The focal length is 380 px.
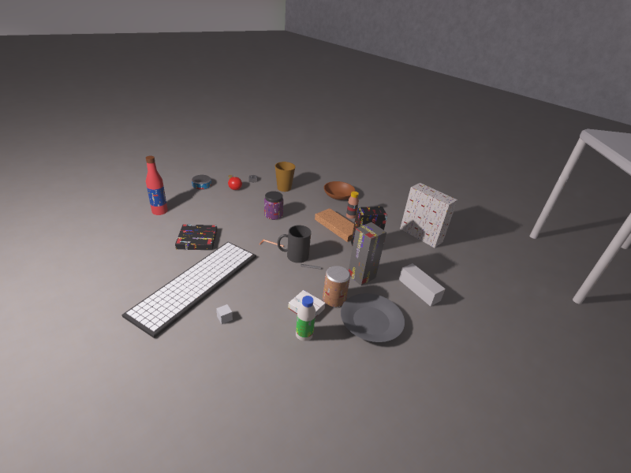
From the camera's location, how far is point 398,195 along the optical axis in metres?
1.788

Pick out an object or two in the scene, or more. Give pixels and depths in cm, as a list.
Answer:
- keyboard (188,289): 114.2 cm
- can (336,286): 110.4 cm
- block (421,284): 120.3 cm
- box (196,237): 134.4 cm

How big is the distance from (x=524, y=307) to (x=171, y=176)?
5.036 ft

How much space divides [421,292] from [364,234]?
0.900 ft

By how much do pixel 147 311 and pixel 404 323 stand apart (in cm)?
73.6

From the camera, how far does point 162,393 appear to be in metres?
0.884

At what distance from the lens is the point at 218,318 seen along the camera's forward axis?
1.074 meters

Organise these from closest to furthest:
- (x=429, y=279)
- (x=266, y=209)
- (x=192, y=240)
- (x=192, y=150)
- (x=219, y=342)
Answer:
(x=219, y=342) < (x=429, y=279) < (x=192, y=240) < (x=266, y=209) < (x=192, y=150)

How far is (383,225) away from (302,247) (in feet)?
1.001

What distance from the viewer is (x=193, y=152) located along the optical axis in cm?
198.0

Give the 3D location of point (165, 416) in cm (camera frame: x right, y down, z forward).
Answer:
(-33.6, 40.4, 84.1)

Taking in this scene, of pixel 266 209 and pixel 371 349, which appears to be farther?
pixel 266 209

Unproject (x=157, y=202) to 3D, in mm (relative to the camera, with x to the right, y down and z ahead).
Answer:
(-610, -132, 1448)

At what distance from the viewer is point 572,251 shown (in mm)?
1523

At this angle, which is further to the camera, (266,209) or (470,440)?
(266,209)

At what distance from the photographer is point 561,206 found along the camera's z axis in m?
1.838

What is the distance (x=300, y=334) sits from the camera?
103.1cm

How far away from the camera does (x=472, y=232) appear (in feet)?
5.155
